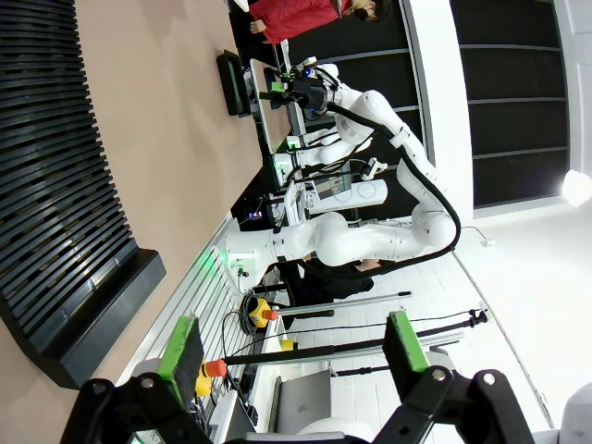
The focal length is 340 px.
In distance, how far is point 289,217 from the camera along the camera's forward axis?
219.3 cm

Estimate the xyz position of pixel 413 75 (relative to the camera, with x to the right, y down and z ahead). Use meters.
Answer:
(1.665, -2.132, 4.189)

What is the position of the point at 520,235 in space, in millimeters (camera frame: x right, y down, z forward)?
(3348, 125, 4220)

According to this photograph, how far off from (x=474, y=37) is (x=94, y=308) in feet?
17.313

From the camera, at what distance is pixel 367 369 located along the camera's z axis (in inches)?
59.68

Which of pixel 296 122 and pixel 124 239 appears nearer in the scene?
pixel 124 239

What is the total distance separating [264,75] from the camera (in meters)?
2.088

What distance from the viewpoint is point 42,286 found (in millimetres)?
204

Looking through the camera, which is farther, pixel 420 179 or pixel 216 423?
pixel 420 179

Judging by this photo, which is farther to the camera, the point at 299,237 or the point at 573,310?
the point at 573,310

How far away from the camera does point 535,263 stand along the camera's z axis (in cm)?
357.7

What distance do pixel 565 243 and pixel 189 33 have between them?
16.944ft

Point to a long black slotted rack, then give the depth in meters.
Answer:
[55, 185], 0.233 meters

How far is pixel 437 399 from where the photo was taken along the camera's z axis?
0.088 m

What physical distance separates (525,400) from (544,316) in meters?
1.145

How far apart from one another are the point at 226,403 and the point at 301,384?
0.465 m

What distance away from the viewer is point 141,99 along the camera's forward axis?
41.4 centimetres

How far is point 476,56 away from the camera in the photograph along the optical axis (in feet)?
12.846
